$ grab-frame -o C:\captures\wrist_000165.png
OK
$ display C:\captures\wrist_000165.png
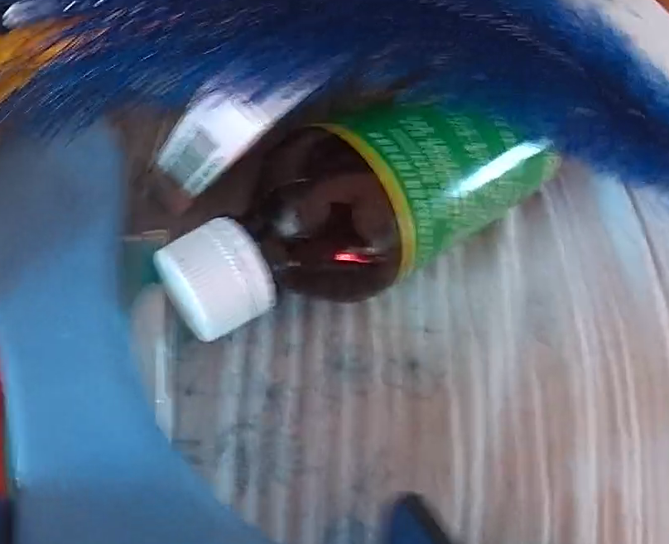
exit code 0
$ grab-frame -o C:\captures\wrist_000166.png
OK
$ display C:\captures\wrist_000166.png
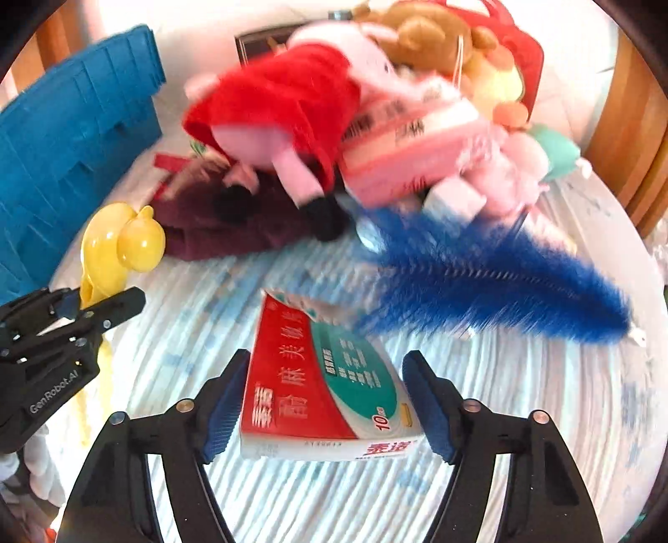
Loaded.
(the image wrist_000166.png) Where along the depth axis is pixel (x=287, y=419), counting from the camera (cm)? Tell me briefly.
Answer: It's 7 cm away.
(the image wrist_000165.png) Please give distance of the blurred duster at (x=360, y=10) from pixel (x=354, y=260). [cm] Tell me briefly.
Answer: 6 cm
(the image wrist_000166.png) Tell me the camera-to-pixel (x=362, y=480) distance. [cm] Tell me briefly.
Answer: Depth: 13 cm.
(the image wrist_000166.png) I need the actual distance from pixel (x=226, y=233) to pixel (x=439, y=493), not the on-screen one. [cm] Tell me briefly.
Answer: Approximately 25 cm.
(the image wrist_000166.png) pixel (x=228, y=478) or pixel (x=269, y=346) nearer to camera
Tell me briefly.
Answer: Pixel (x=269, y=346) is nearer.
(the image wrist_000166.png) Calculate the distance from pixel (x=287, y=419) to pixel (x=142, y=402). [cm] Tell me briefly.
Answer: I get 17 cm.
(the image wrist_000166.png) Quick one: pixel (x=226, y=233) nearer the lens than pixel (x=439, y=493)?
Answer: no
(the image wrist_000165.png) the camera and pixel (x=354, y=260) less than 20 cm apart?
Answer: yes
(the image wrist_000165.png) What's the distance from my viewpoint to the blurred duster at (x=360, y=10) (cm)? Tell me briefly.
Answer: I'd say 11 cm.
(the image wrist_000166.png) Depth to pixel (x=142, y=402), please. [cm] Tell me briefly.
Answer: I'd estimate 16 cm.
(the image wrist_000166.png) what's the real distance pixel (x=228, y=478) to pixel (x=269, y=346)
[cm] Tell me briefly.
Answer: ~12 cm
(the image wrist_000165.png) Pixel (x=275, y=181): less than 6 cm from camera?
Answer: no
